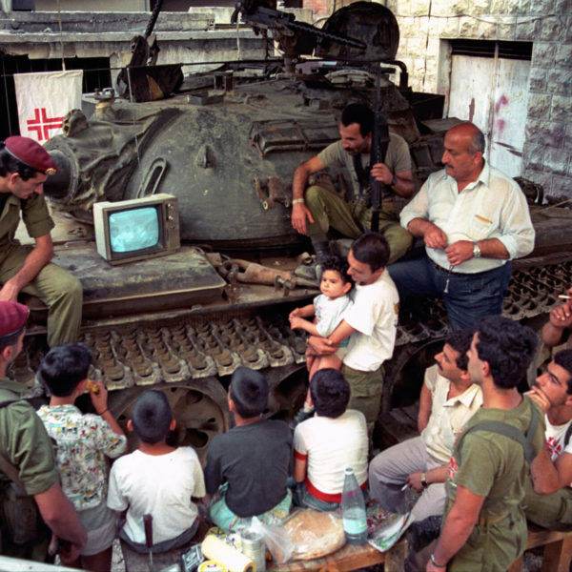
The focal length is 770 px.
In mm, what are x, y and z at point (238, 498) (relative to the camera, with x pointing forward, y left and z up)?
(4188, 256, -1152)

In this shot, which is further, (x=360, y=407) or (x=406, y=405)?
(x=406, y=405)

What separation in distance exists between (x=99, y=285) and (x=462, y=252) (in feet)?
8.15

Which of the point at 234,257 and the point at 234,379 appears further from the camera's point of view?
the point at 234,257

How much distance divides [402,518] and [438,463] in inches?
18.7

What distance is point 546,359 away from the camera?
7.30 meters

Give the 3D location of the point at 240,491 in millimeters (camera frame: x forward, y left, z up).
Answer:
(4176, 245, -1112)

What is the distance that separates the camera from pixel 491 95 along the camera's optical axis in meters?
13.0

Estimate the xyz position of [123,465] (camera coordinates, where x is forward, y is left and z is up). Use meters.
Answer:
(4.04, 0.85, -0.94)

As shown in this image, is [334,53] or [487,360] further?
[334,53]

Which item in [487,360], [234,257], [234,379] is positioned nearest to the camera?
[487,360]

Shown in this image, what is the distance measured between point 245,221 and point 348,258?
4.30 feet

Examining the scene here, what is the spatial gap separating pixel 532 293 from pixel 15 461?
4747 millimetres

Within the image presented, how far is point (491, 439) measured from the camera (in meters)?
3.40

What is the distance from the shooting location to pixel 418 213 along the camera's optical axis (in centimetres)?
579

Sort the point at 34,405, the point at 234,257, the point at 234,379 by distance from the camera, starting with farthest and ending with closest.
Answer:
the point at 234,257 → the point at 34,405 → the point at 234,379

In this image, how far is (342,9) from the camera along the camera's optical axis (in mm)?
7223

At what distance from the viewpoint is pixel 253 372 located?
165 inches

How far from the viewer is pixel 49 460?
3.54 m

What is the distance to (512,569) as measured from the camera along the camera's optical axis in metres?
4.51

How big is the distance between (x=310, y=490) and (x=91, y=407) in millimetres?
1952

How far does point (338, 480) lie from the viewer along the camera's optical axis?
438cm

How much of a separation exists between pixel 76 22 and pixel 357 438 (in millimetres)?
12896
